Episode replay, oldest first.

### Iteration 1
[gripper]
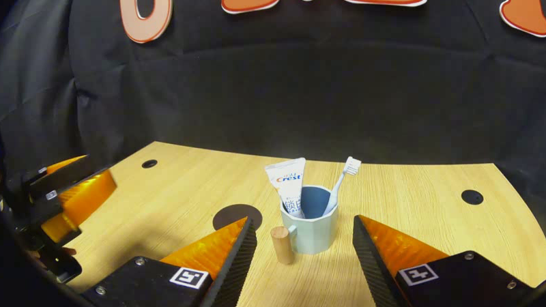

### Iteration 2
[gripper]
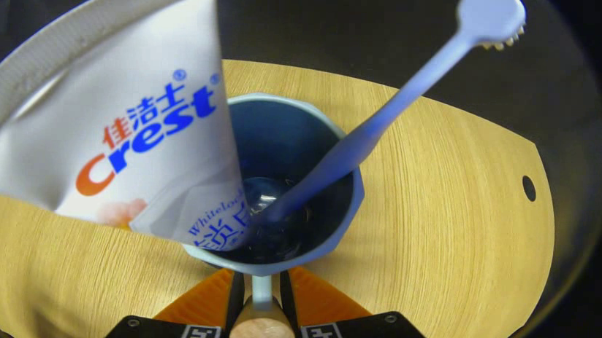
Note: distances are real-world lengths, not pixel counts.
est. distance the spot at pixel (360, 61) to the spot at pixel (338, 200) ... 0.292 m
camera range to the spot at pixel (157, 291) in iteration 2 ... 0.168 m
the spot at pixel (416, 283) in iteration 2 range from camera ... 0.219 m
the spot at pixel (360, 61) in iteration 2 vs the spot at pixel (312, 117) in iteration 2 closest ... the spot at pixel (312, 117) in iteration 2
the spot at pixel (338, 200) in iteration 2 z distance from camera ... 0.104 m
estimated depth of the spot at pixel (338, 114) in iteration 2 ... 0.312 m
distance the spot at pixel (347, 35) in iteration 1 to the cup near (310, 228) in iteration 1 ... 0.315 m
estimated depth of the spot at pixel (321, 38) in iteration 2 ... 0.276 m
